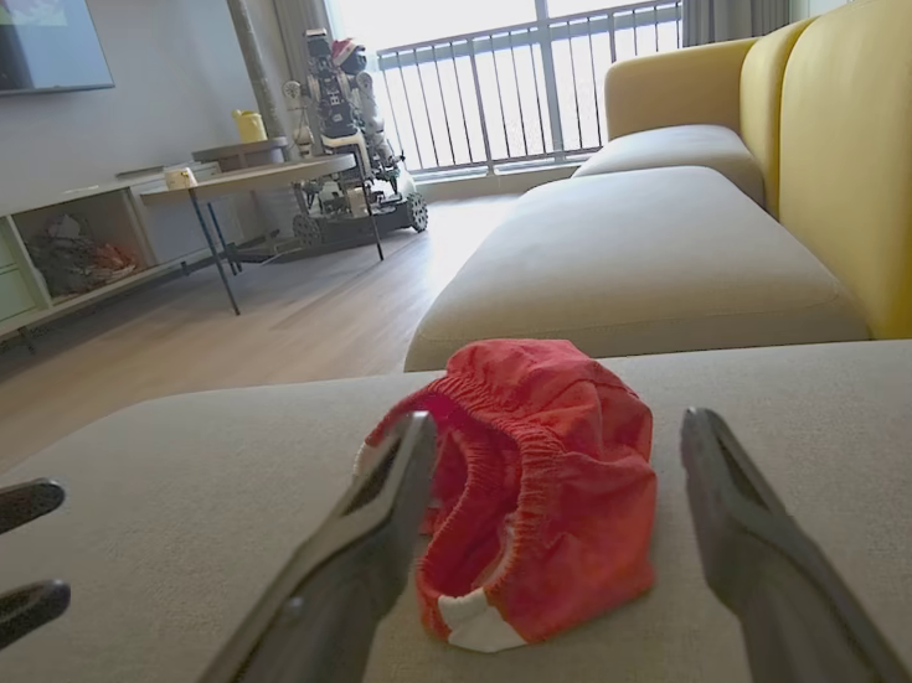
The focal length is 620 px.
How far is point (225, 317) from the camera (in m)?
2.264
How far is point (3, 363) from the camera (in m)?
2.170
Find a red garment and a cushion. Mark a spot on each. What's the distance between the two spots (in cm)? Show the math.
Red garment: at (544, 480), depth ≈ 25.8 cm
Cushion: at (638, 263), depth ≈ 85.3 cm
Difference in the image plane ≈ 19.9 cm
Depth difference = 85.3 − 25.8 = 59.5 cm
Total distance = √(difference in the image plane² + depth difference²) = √(19.9² + 59.5²) = 62.7 cm
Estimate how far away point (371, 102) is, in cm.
304.9
